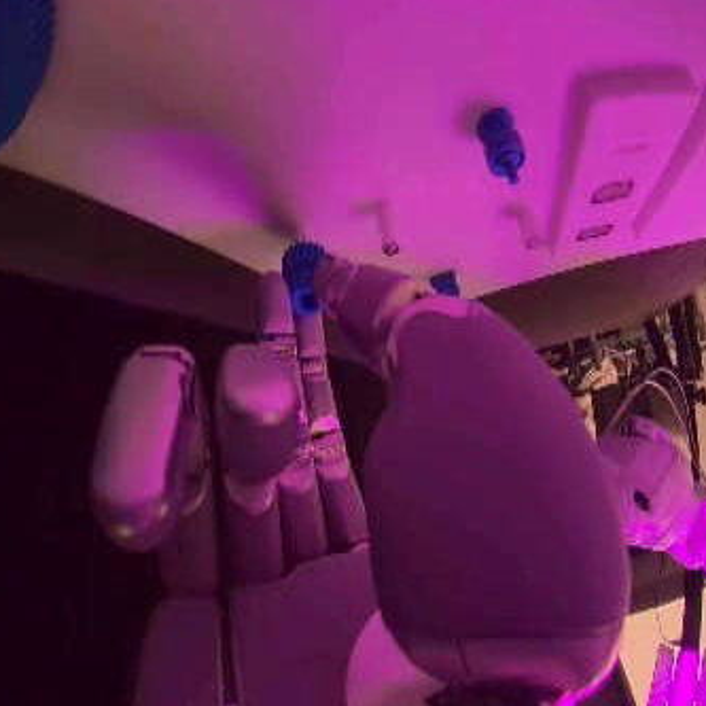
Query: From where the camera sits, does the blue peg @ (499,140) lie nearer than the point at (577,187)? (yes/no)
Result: Yes.
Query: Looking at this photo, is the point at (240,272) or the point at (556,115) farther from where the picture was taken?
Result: The point at (240,272).
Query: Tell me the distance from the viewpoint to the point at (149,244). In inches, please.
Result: ~4.8 inches.
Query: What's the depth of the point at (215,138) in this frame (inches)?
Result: ~3.2 inches.
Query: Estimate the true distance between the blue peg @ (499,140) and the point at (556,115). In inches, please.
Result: ~1.1 inches.
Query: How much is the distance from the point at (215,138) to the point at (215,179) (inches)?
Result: ~0.7 inches.
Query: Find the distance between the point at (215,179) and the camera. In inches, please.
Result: ~3.8 inches.
